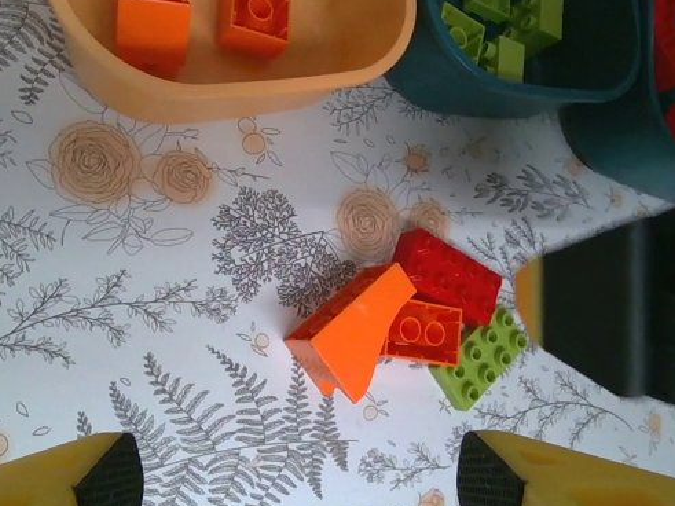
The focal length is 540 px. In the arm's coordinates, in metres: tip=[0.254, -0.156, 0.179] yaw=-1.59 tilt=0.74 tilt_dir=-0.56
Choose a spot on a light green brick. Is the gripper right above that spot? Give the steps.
Light green brick: pixel (536, 18)
Spot straight below the gripper: (141, 393)
Gap right in the image ≈ 0.229 m
Gap up in the image ≈ 0.224 m
Image right, in the arm's axes = (cos(yaw), sin(yaw)) = (cos(-1.59), sin(-1.59)) = (-0.019, -1.000)
Image up, in the arm's axes = (-sin(yaw), cos(yaw)) = (1.000, -0.019)
Move = gap right × image right + gap up × image up = 0.229 × (-0.019, -1.000) + 0.224 × (1.000, -0.019) = (0.220, -0.233) m
New position = tip + move = (0.254, -0.156) + (0.220, -0.233) = (0.474, -0.389) m
Distance to move = √(0.220² + (-0.233)²) = 0.320 m
Lined up (within 0.02 m)? 0.320 ≥ 0.02, so no
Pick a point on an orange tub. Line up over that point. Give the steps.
Orange tub: pixel (353, 13)
Spot straight below the gripper: (141, 393)
Gap right in the image ≈ 0.097 m
Gap up in the image ≈ 0.195 m
Image right, in the arm's axes = (cos(yaw), sin(yaw)) = (cos(-1.59), sin(-1.59)) = (-0.019, -1.000)
Image up, in the arm's axes = (-sin(yaw), cos(yaw)) = (1.000, -0.019)
Move = gap right × image right + gap up × image up = 0.097 × (-0.019, -1.000) + 0.195 × (1.000, -0.019) = (0.193, -0.101) m
New position = tip + move = (0.254, -0.156) + (0.193, -0.101) = (0.447, -0.257) m
Distance to move = √(0.193² + (-0.101)²) = 0.218 m
Lined up to begin with (within 0.02 m)? 0.218 ≥ 0.02, so no
